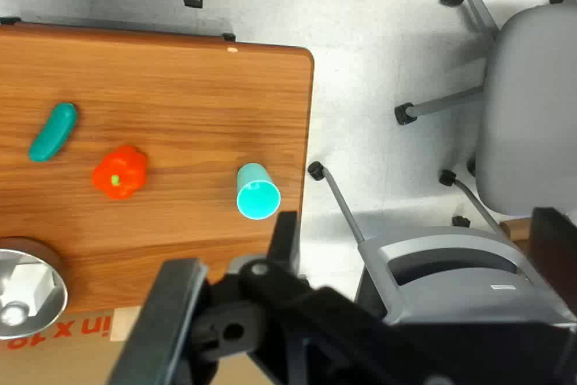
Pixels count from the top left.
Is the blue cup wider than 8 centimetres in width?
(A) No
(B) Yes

A

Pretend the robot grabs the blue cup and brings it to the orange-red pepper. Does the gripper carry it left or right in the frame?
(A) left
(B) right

A

